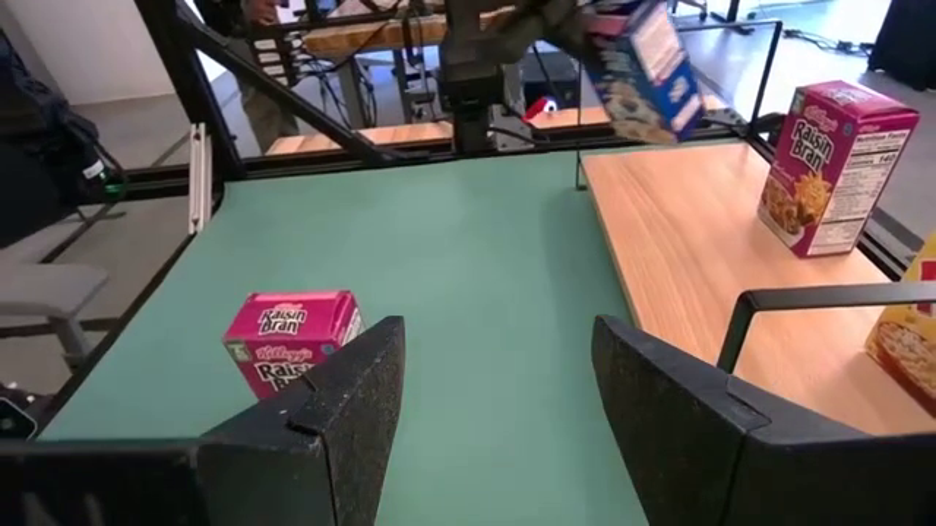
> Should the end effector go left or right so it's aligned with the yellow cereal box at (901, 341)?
Right.
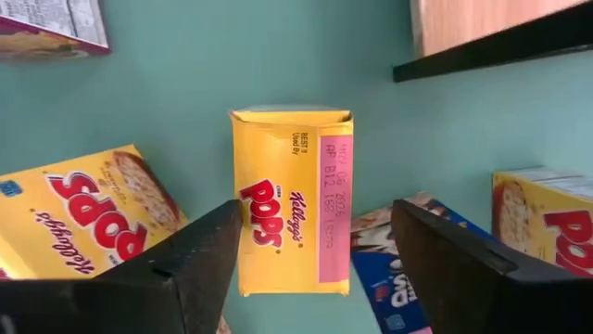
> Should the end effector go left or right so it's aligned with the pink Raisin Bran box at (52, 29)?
Left.
